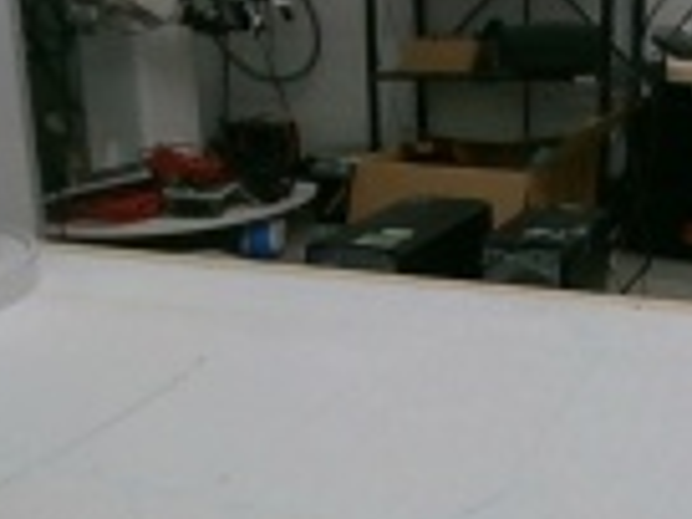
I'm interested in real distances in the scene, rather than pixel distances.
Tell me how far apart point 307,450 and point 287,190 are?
3.046 metres

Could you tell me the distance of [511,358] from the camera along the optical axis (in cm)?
37.9

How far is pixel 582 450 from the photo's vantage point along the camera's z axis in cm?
30.7

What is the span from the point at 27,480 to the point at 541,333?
0.631 feet

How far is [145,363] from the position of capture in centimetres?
39.3

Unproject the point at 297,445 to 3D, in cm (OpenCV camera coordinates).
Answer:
(-1.4, 5.4, 31.9)

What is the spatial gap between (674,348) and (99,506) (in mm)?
206

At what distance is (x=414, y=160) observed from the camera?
289.3cm

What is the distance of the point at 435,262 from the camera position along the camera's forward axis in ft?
5.970

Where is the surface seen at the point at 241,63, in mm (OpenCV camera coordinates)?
(-343, -637, 3709)

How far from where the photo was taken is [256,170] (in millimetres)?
3446

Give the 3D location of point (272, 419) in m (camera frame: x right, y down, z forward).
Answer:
(-0.023, 0.049, 0.336)

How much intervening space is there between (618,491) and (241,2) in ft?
10.129

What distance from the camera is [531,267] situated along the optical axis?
1798mm

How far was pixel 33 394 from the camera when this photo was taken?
1.210 feet

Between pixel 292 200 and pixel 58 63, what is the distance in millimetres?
758

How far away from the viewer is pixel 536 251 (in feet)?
5.964
